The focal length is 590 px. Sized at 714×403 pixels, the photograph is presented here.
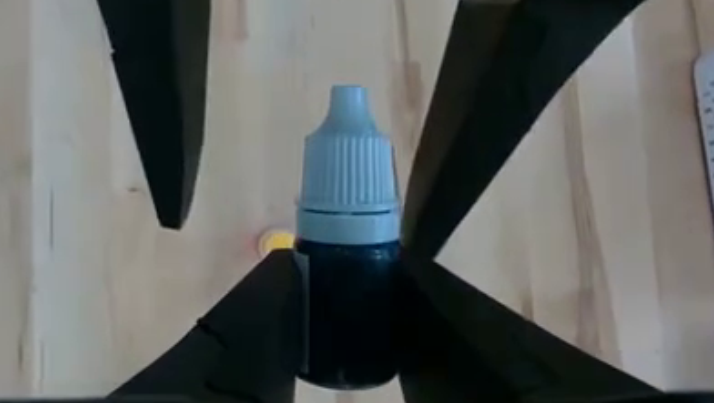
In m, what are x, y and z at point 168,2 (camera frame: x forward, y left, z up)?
(0.088, 0.029, 0.030)

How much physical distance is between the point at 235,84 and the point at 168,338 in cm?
16.0

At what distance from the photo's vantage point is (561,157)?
1.333 ft

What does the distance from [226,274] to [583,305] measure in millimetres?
231

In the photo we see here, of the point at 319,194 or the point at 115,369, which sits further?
the point at 115,369

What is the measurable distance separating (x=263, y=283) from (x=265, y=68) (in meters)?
0.301

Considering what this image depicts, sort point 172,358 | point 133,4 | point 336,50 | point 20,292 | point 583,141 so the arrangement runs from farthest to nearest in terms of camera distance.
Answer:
point 583,141
point 336,50
point 20,292
point 133,4
point 172,358

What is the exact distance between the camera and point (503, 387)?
0.063 metres

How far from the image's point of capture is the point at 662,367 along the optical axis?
1.350ft

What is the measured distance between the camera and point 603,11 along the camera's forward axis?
90 millimetres

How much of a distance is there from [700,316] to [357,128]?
0.406 meters

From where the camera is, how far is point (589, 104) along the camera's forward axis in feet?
1.355

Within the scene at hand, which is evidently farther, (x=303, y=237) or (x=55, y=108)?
(x=55, y=108)

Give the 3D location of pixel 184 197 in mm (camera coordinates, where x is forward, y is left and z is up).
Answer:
(108, 32, 1)

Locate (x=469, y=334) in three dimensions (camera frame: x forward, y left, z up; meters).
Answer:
(0.074, -0.013, -0.016)

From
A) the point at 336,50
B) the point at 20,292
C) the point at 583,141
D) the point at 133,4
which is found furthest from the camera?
the point at 583,141

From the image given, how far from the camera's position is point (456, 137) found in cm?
10.2

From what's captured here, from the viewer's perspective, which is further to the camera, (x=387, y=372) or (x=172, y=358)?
(x=387, y=372)

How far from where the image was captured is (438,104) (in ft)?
0.385

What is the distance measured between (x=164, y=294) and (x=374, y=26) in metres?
0.214

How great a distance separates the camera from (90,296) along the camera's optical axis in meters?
0.339

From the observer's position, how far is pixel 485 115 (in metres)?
0.099

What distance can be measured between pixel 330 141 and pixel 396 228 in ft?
0.058
